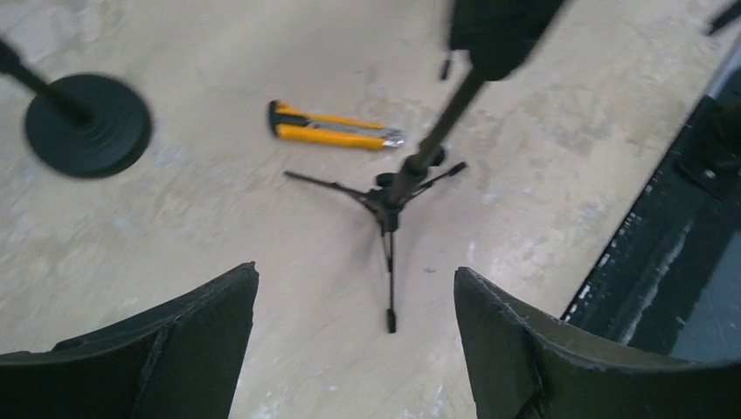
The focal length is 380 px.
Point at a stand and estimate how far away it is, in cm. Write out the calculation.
Location: (88, 120)
Opposite edges: (48, 165), (80, 74)
Size in pixels = √((80 − 48)² + (165 − 74)²) = 96 px
Physical size ≈ 9.6 cm
Depth = focal length × physical size ÷ size in pixels = 380 × 9.6 ÷ 96 = 38.0 cm
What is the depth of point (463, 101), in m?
0.157
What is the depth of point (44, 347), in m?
0.324
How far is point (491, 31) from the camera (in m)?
0.110
